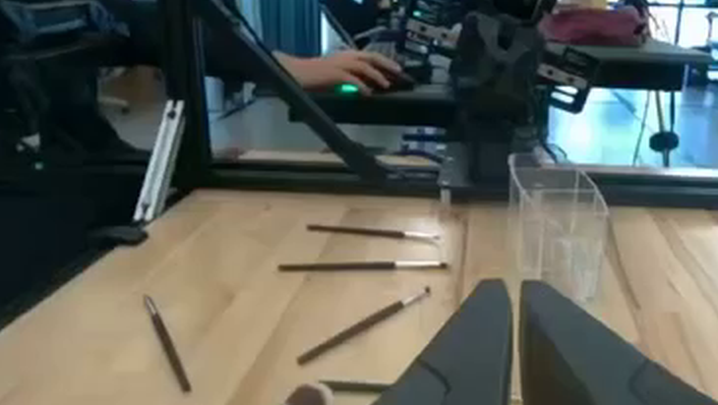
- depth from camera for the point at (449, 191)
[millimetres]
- Around 731 millimetres.
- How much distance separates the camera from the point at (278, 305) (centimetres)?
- Approximately 52.1 centimetres.
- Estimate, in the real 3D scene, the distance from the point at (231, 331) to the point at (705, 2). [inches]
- That's roughly 188.4 inches.
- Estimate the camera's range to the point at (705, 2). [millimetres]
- The depth is 4225 millimetres.
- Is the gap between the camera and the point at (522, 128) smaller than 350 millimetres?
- no
